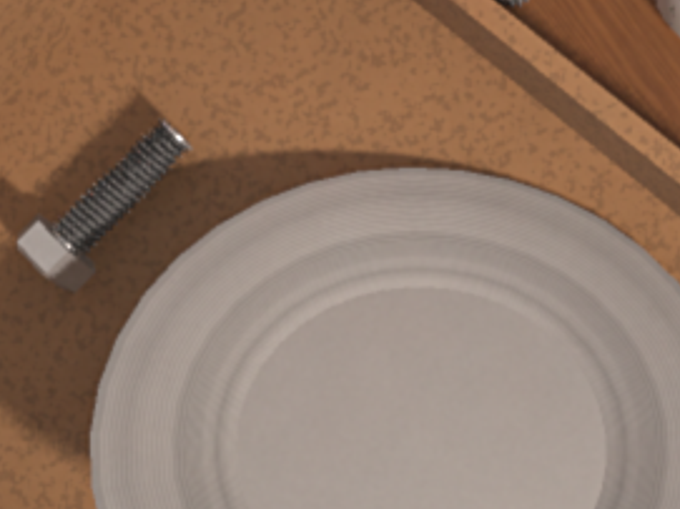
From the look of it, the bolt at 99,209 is 72.4 cm from the camera.
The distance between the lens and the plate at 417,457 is 64.7 cm.
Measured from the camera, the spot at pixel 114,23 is 75.8 cm away.
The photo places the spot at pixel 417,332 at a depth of 67.9 cm.
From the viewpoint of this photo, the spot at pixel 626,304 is 67.7 cm away.
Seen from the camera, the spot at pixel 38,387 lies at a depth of 73.9 cm.
